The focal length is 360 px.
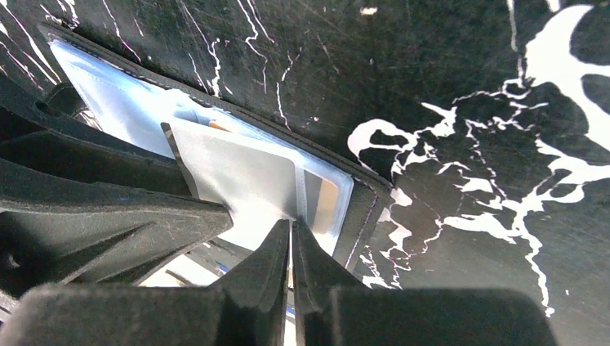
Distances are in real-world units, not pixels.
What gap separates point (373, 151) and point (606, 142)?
0.050 meters

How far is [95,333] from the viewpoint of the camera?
0.099 ft

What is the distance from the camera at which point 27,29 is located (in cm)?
17.0

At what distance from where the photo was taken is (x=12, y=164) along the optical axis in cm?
10.6

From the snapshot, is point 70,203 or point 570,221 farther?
point 70,203

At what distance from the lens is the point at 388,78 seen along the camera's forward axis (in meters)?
0.080

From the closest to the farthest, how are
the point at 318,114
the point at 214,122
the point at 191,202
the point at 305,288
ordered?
the point at 305,288
the point at 318,114
the point at 214,122
the point at 191,202

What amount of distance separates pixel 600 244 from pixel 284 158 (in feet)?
0.282

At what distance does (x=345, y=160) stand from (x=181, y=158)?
7.4 cm

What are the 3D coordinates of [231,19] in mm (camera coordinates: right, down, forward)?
(-19, -40, 91)

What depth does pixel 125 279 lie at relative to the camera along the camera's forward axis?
0.146m

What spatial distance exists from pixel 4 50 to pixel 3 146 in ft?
0.452

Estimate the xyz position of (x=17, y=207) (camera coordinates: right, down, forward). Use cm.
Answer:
(-8.4, 1.0, 10.0)

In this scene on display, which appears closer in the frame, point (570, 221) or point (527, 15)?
point (527, 15)

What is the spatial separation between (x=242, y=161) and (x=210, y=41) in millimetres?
44

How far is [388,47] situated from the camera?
2.90 inches

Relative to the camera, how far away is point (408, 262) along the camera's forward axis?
141mm

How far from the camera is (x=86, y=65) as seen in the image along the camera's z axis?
14.4 cm

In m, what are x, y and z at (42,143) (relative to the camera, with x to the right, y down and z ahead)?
(-0.099, -0.011, 0.129)

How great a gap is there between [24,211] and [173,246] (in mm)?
60

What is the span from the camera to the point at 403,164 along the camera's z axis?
9.9 cm

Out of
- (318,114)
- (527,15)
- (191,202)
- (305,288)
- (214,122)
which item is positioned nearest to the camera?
(527,15)

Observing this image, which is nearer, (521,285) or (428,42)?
(428,42)
